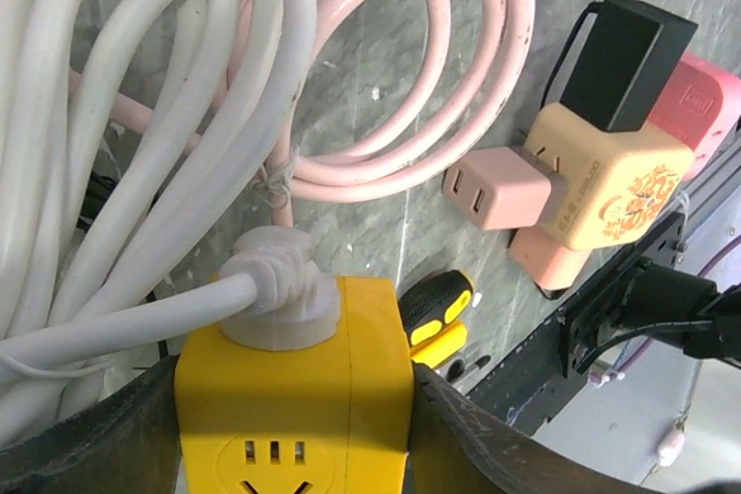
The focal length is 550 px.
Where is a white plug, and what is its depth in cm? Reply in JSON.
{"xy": [289, 321], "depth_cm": 13.0}
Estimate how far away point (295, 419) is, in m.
0.131
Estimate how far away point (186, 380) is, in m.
0.127
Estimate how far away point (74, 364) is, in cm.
10.7
